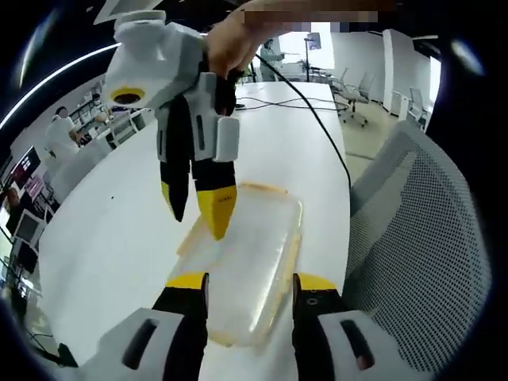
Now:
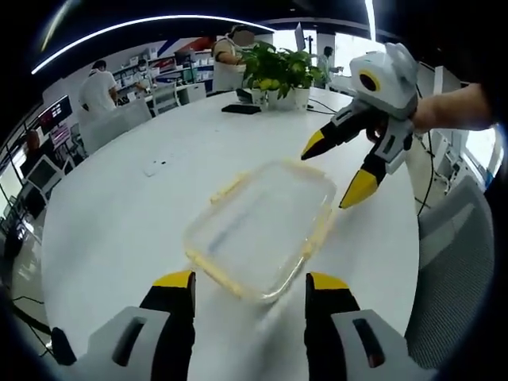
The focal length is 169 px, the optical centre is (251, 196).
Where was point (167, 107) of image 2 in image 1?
[125, 136]
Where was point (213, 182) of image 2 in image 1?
[142, 205]
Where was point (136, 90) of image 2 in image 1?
[95, 124]
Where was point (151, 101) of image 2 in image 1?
[110, 134]
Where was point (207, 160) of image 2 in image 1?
[141, 187]
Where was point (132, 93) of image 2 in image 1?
[93, 128]
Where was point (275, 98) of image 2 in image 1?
hidden
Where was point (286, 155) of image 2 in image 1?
hidden
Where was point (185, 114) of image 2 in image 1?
[132, 145]
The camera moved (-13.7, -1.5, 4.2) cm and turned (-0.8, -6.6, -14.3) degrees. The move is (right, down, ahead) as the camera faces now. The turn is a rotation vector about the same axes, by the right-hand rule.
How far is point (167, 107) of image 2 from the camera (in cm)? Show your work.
In image 1: (125, 136)
Lens distortion: too large to triangulate
Depth by eye ≈ 245.0 cm
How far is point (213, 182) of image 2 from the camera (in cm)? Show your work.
In image 1: (142, 205)
Lens distortion: too large to triangulate
Depth by eye ≈ 31.4 cm
